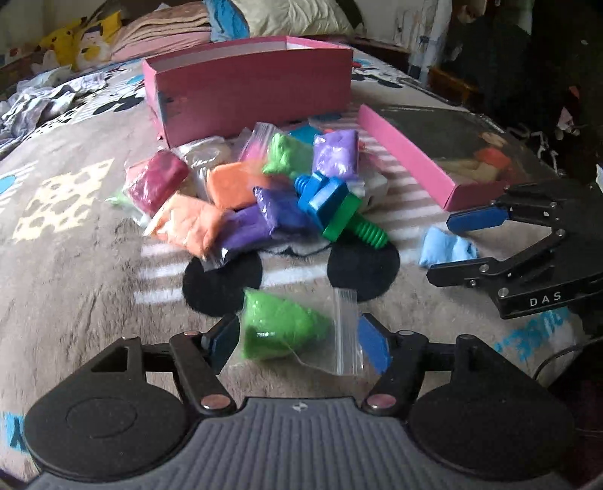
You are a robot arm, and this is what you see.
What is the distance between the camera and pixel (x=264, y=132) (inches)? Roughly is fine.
Roughly 9 inches.
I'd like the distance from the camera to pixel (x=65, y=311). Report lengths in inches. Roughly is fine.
It's 7 inches away.
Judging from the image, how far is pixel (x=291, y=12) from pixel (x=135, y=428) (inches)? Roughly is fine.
I get 58 inches.
